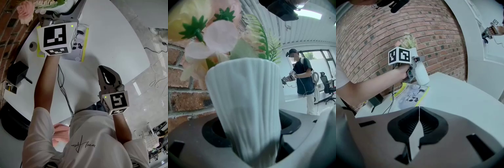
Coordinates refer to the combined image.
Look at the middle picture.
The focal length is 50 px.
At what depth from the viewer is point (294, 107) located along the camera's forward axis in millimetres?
556

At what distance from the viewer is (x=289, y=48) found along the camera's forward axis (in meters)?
1.695

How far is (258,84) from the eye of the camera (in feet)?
0.195

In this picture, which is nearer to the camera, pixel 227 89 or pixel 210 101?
pixel 227 89

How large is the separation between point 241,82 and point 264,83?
0.028m

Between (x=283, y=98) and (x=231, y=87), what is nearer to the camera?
(x=231, y=87)

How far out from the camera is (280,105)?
0.654 m

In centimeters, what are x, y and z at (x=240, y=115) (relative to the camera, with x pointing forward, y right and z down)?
(5.4, -1.4, 3.8)

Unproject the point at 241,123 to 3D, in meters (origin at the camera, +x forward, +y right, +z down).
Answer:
(0.054, -0.014, 0.051)

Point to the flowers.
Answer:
[217, 36]

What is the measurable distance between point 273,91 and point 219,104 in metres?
0.076

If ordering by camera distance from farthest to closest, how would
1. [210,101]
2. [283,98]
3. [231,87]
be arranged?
[283,98] > [210,101] > [231,87]

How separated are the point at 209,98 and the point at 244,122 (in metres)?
0.137

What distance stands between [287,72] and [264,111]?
217.0 centimetres

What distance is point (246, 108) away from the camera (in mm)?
55

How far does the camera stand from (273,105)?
6.7cm

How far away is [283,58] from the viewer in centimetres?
179.5

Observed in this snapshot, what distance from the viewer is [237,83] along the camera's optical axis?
5.3 cm

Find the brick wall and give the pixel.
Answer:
(173, 98)
